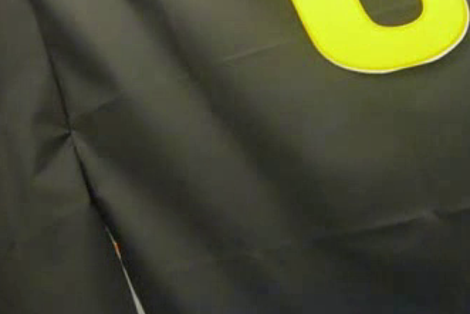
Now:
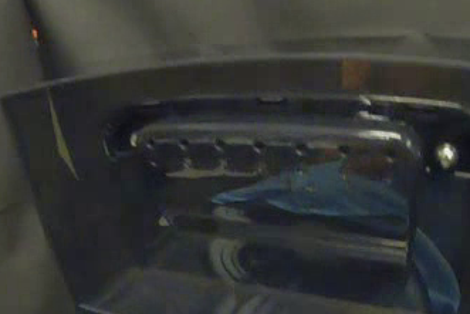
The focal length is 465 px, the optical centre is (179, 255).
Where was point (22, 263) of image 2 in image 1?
out of view
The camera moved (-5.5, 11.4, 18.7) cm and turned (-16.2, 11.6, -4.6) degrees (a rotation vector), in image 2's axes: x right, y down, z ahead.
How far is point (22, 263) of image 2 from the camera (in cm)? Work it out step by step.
In image 1: out of view, so can't triangulate
Estimated depth ~ 74.5 cm
